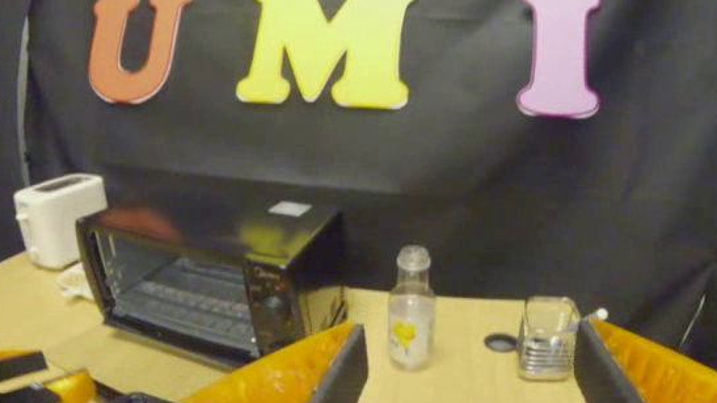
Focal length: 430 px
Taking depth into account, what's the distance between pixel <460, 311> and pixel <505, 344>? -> Roughly 5.0 inches.
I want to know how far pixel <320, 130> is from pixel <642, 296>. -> Roughly 31.5 inches.
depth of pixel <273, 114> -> Roughly 32.7 inches.
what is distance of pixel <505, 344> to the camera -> Roughly 22.9 inches.
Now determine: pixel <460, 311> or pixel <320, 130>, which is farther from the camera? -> Pixel <320, 130>.
